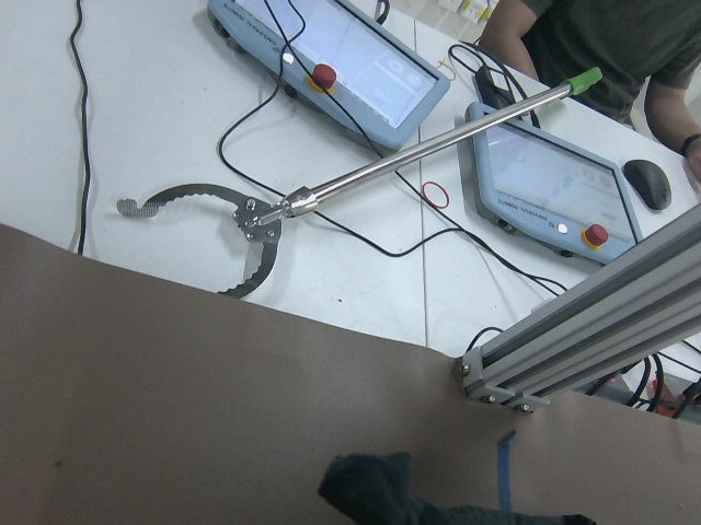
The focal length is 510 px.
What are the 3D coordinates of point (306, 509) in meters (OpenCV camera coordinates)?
(-0.026, 0.140, 0.292)

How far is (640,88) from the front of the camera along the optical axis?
127.4 cm

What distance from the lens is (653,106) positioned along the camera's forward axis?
50.27 inches

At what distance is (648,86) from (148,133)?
1.284m

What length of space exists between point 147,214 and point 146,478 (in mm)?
260

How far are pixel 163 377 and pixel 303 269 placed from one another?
23.3 cm

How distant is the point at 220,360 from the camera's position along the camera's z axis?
31.5 cm

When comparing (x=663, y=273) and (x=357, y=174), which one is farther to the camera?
(x=357, y=174)

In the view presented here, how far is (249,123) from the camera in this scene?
22.96 inches

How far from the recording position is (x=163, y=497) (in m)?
0.265

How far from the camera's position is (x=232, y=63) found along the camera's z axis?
62.2 centimetres

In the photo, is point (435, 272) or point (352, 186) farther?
point (435, 272)

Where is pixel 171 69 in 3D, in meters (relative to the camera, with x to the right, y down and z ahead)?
(-0.202, -0.221, 0.574)

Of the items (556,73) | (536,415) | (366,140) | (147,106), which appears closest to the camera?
(536,415)

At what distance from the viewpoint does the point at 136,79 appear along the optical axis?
0.544 m

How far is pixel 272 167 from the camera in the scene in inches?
22.18

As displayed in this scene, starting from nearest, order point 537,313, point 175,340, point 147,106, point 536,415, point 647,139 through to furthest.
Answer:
point 175,340
point 537,313
point 536,415
point 147,106
point 647,139

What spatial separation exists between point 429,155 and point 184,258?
38.1 cm

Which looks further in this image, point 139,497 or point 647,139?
point 647,139

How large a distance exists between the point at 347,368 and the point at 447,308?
244 millimetres

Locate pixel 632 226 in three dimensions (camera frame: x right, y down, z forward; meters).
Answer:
(0.430, -0.059, 0.777)

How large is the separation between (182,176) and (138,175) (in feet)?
0.134

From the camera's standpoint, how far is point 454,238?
0.633 m
